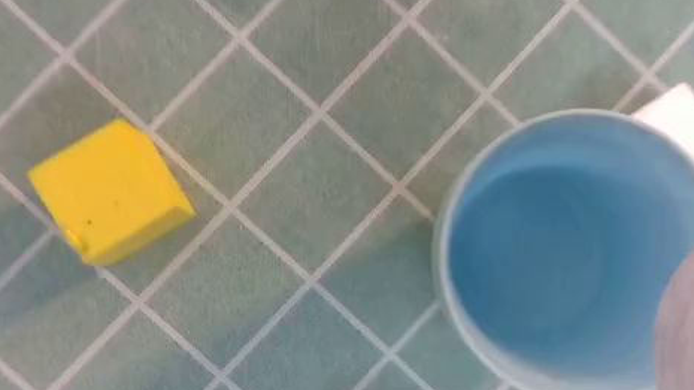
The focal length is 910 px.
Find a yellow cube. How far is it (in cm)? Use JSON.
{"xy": [109, 190], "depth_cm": 29.3}
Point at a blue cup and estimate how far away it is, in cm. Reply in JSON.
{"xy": [570, 220], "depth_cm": 32.9}
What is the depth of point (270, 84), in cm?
33.4
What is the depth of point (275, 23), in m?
0.335
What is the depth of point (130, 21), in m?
0.331
